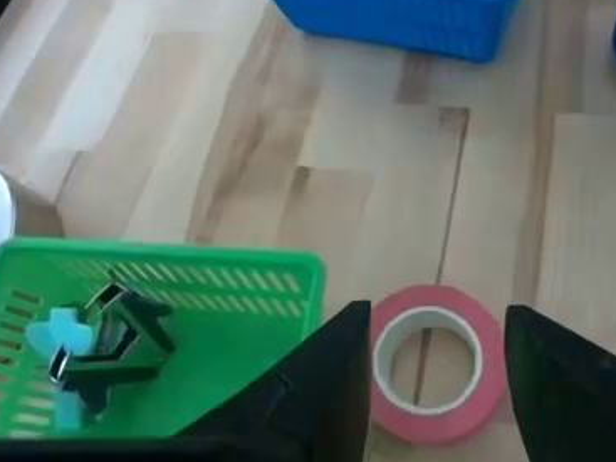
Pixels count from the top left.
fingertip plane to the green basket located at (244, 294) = 12 centimeters
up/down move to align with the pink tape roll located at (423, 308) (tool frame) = down: 5 centimeters
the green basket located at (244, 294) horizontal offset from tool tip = left: 7 centimeters
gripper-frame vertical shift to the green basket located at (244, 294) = down: 5 centimeters
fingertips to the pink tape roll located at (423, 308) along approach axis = 10 centimeters
